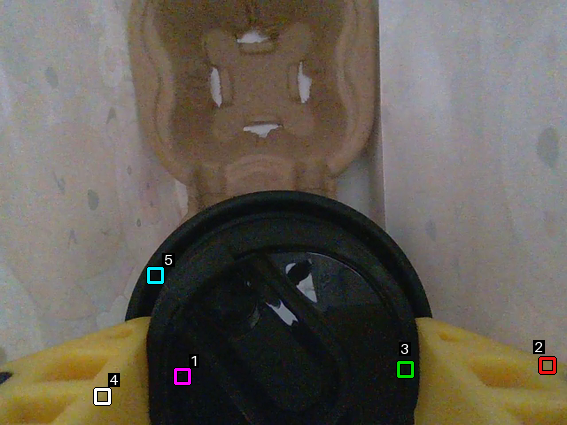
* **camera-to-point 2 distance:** 3 inches.
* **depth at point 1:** 3 inches.
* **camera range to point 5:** 4 inches.
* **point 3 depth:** 3 inches.
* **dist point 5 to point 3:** 3 inches.
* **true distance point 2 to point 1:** 3 inches.
